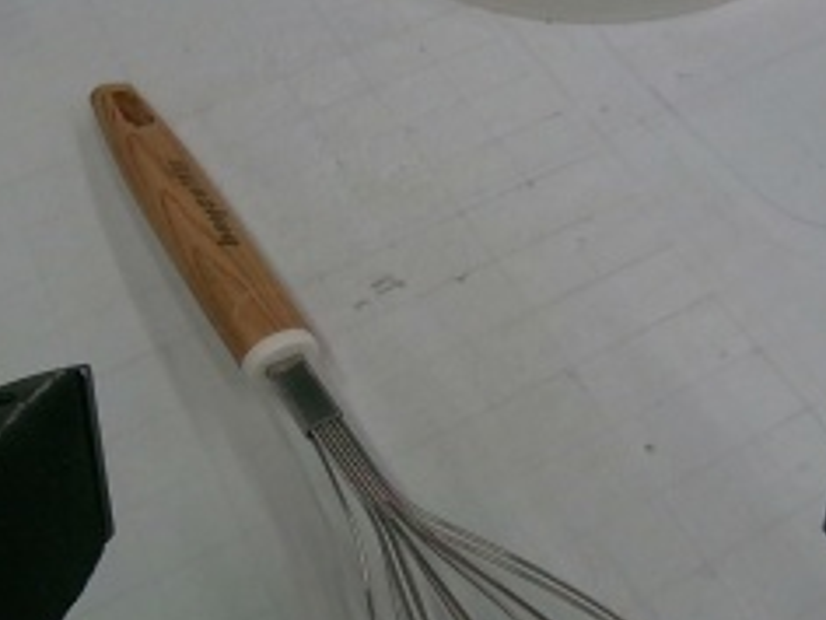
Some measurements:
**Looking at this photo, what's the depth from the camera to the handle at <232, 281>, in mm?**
192 mm

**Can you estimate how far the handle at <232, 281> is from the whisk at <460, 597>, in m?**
0.094 m

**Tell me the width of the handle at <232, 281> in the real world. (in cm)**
2.0 cm

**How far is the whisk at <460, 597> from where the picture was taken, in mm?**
173 mm

